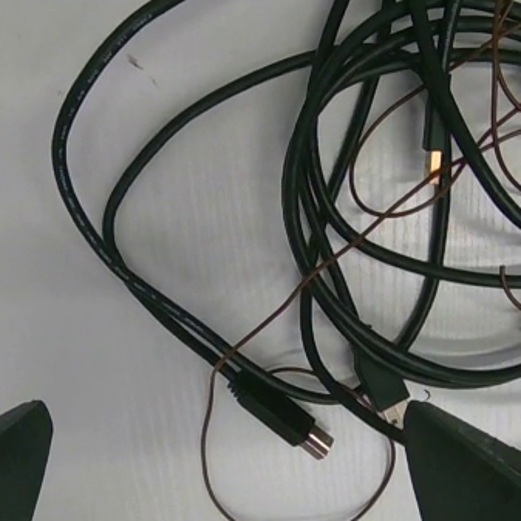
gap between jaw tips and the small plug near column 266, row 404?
119 mm
